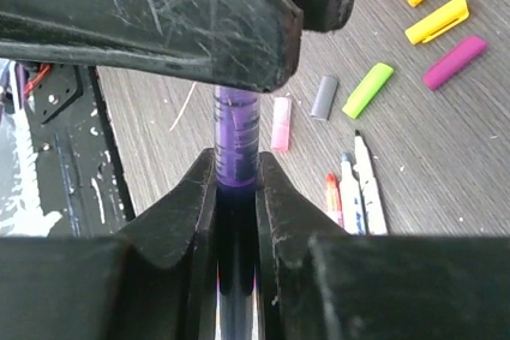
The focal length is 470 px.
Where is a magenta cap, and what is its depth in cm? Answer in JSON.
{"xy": [473, 45], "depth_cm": 28.3}
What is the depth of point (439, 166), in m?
0.282
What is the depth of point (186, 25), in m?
0.075
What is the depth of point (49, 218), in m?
0.470
